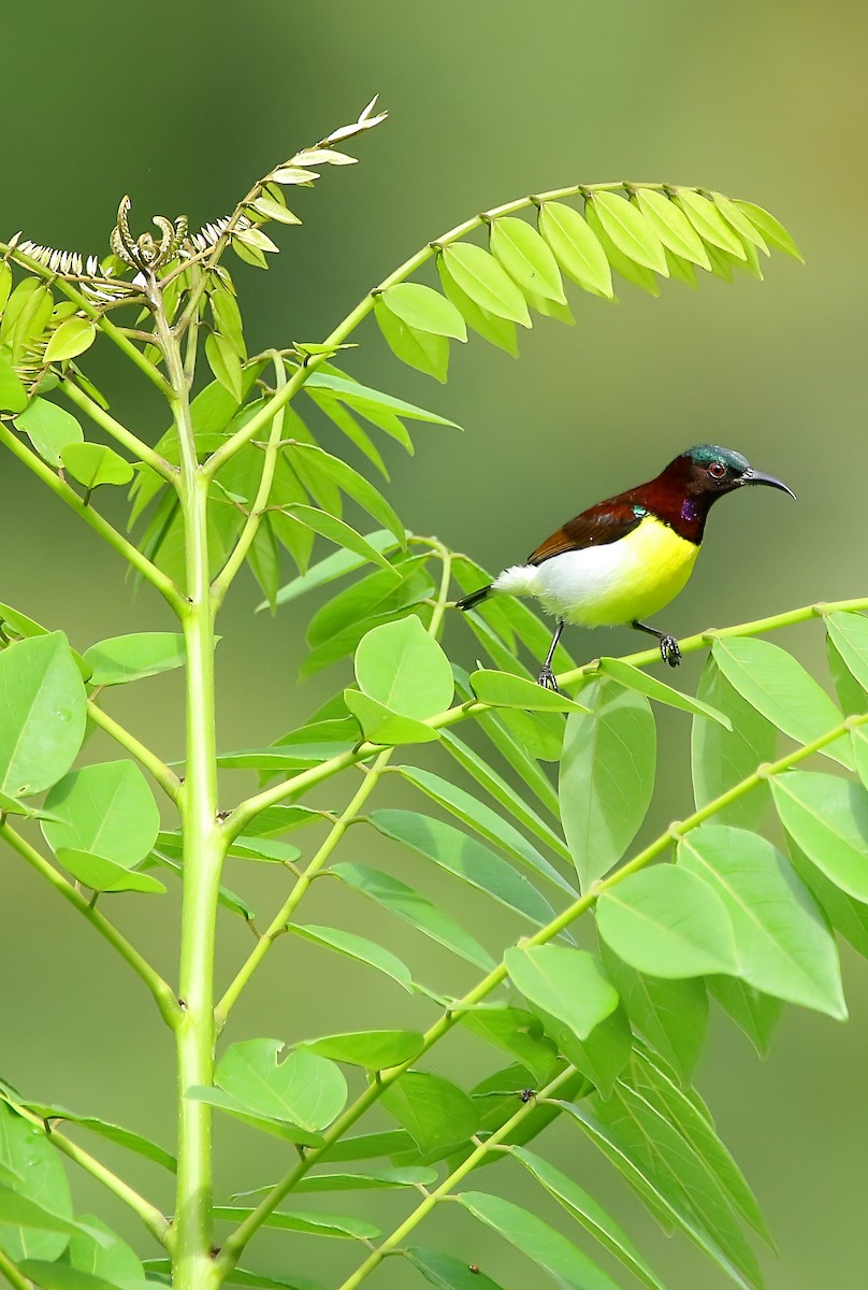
Q1. Teleop here, how wide is the green stem seen at (502, 975) so I can set the jaws?
A1. 0.4 cm.

Q2. Ignore everything else; how wide is the green leaf seen at (606, 775)?
A. 2.5 cm B. 3.7 cm
A2. A.

Q3. Sanity check: how long is the green leaf seen at (606, 775) really?
A. 2.7 cm B. 5.7 cm C. 12.2 cm
A3. B.

